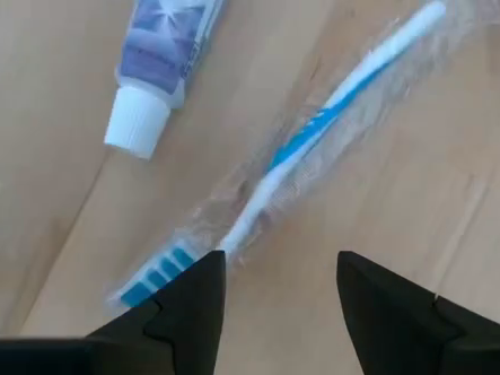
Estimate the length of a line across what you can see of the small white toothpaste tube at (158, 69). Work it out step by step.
True span ~ 2.1 cm
Opposite edges: (121, 54), (187, 81)
Span in the image = sqrt((187 - 121)**2 + (81 - 54)**2) = 71 px
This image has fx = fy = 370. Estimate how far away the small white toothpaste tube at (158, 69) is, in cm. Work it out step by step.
Distance from the camera = focal length * true span / span in the image = 370 * 2.1 / 71 = 10.9 cm
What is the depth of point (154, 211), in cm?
13.4
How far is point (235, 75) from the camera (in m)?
0.13
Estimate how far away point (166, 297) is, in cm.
7.5
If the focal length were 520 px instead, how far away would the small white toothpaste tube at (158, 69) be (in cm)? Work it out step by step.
Distance from the camera = focal length * true span / span in the image = 520 * 2.1 / 71 = 15.4 cm
